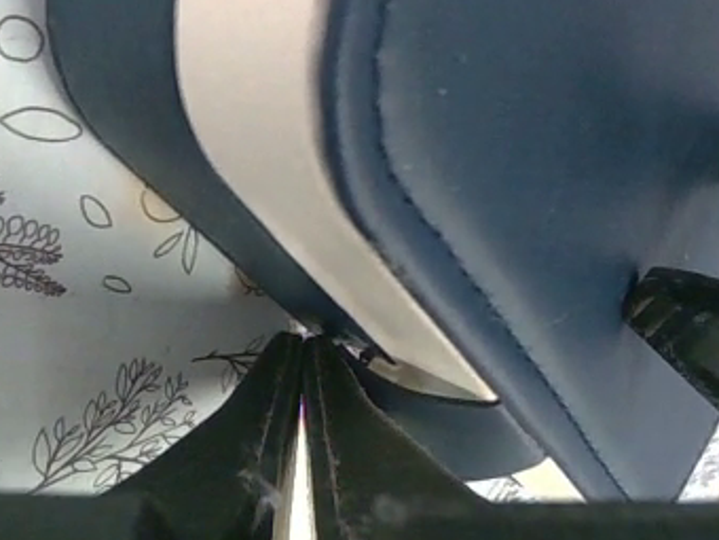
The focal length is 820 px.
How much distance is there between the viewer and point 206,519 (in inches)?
2.74

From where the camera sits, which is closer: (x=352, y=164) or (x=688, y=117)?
(x=352, y=164)

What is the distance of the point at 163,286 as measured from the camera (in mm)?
126

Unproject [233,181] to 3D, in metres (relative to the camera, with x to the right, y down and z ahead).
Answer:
(-0.013, -0.009, 0.087)

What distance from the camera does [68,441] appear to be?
12.1cm

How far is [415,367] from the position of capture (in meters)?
0.118

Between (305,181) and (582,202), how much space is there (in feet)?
0.142

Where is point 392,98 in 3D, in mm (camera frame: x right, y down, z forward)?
(3, -15, 72)

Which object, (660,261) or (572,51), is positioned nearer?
(572,51)

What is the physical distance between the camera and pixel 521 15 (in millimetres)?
82

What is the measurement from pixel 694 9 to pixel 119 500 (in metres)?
0.104

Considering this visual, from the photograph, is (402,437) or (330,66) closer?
(330,66)

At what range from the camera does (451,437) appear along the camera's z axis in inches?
4.88

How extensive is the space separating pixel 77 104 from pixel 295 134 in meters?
0.044

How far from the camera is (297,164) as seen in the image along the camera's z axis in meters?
0.076

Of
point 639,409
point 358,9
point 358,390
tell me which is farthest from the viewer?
point 639,409

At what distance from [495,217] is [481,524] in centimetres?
5.9

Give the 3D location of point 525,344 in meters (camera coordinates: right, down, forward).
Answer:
(0.021, 0.009, 0.105)

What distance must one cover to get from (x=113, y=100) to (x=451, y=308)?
46 millimetres

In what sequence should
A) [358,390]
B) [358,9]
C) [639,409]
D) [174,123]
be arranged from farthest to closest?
[639,409] > [358,390] > [174,123] > [358,9]

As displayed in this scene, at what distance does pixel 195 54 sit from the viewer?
0.253 ft

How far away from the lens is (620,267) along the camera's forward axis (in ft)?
0.397

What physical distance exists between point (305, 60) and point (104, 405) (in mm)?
76
